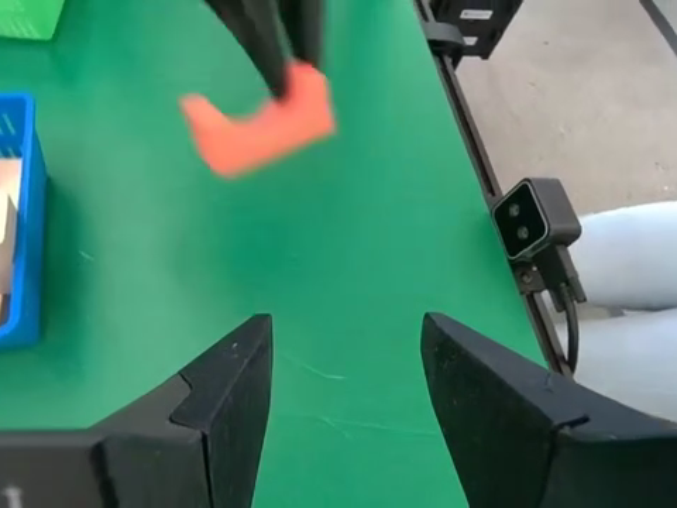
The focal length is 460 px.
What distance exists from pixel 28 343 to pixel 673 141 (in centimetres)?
199.2

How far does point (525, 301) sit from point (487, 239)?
0.05 metres

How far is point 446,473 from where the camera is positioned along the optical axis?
265mm

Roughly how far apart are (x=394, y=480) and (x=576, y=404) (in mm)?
220

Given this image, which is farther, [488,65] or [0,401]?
[488,65]

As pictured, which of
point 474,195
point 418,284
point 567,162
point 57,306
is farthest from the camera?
point 567,162

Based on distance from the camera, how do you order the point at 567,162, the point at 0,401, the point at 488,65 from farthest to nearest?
the point at 488,65 → the point at 567,162 → the point at 0,401

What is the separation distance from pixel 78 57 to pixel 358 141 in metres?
0.23

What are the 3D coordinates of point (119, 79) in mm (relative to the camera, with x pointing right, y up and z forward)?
(-172, 136, 345)

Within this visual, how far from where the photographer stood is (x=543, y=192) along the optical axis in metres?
0.31

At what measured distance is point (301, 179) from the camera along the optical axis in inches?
13.17

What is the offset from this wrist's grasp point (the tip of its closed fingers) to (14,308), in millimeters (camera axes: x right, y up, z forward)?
(-156, -6, 95)

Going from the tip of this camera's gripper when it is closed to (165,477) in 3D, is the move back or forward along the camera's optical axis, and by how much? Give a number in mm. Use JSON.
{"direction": "back", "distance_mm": 66}

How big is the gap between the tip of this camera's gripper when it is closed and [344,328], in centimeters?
18.4

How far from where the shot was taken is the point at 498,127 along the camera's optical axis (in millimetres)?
1536

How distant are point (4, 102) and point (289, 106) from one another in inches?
7.21

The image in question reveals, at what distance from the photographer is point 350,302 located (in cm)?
30.0

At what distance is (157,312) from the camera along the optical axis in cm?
27.3

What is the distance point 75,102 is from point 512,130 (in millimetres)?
1462

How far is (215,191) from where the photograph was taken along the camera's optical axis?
1.042ft

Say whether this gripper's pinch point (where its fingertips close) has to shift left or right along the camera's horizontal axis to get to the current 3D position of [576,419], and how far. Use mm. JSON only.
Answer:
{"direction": "right", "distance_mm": 29}

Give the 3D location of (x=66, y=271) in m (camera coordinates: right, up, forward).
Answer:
(-0.170, -0.011, 0.272)

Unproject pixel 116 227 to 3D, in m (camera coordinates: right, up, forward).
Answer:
(-0.147, 0.017, 0.291)

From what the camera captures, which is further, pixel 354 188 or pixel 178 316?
pixel 354 188

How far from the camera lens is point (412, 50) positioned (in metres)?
0.42

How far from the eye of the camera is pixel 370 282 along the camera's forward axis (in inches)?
12.16

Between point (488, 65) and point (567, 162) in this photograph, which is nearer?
point (567, 162)
